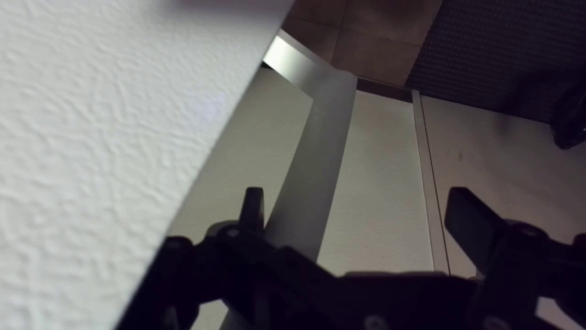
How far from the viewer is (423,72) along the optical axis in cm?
152.0

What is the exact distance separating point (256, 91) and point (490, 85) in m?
1.045

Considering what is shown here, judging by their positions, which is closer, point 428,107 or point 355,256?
point 355,256

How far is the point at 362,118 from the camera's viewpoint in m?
1.376

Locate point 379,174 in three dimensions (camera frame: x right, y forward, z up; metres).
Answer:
(0.294, 1.166, -0.031)

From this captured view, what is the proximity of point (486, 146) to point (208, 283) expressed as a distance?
151.9 cm

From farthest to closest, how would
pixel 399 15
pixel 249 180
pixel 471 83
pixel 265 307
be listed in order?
pixel 471 83 > pixel 399 15 > pixel 249 180 > pixel 265 307

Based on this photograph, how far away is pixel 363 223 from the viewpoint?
3.310 ft

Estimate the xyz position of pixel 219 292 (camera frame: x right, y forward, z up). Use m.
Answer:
(-0.026, 0.117, -0.044)

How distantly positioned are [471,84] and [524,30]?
0.278m

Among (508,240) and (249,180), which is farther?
(249,180)

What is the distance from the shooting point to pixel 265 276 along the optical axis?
9.2cm

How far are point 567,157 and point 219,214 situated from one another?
1474 mm

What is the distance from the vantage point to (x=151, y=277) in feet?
0.302

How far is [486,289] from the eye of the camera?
0.080 meters

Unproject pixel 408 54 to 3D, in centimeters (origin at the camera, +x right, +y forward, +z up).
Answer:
(49.8, 147.4, 48.8)

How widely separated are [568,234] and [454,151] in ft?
1.492

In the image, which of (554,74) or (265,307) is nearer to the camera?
(265,307)

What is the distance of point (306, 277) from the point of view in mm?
87

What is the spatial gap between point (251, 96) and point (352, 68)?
0.527m

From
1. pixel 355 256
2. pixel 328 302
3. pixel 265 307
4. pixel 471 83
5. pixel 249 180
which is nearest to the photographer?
pixel 328 302

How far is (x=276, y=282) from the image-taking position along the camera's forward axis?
0.088 metres

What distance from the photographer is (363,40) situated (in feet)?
4.785
